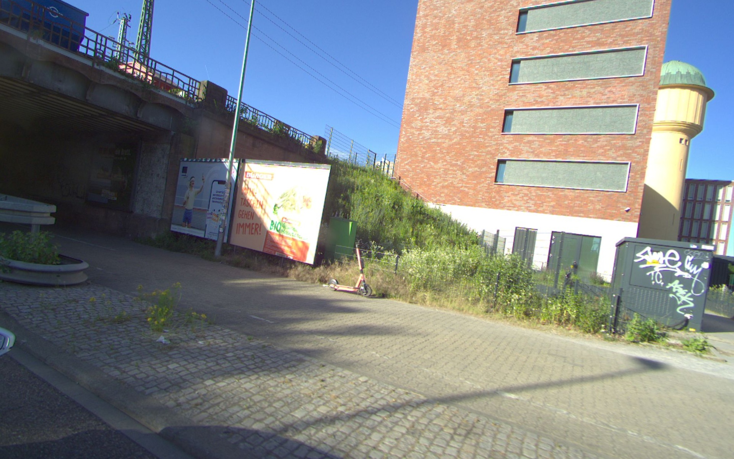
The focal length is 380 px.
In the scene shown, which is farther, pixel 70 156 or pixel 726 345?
pixel 70 156

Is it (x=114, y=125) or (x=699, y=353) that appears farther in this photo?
(x=114, y=125)

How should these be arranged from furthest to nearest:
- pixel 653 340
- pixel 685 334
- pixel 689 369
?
pixel 685 334 > pixel 653 340 > pixel 689 369

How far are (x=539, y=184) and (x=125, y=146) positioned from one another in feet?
70.2

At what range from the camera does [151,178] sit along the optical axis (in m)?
15.2

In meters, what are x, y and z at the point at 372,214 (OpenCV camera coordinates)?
(0.17, -1.06, 16.37)

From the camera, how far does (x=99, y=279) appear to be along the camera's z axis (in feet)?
23.1

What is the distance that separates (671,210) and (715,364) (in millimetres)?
72368

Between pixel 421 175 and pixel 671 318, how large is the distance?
19.0m

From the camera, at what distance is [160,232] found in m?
14.4

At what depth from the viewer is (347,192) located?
18432 mm

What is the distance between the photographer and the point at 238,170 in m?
12.3

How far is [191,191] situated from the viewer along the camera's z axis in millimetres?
13690

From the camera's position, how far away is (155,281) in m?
7.62

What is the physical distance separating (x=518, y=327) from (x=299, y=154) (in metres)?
15.2

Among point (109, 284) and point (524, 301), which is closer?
point (109, 284)

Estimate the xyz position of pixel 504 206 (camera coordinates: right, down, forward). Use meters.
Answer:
(8.36, -1.98, 23.16)

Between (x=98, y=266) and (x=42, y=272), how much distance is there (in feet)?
9.85

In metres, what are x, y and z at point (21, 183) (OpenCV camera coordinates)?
(-19.74, -3.07, 21.47)

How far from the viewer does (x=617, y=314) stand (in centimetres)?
736

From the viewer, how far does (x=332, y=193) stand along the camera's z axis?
1834 cm

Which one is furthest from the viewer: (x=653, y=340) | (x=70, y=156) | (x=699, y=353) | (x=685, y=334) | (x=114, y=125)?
(x=70, y=156)

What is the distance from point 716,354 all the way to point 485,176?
712 inches
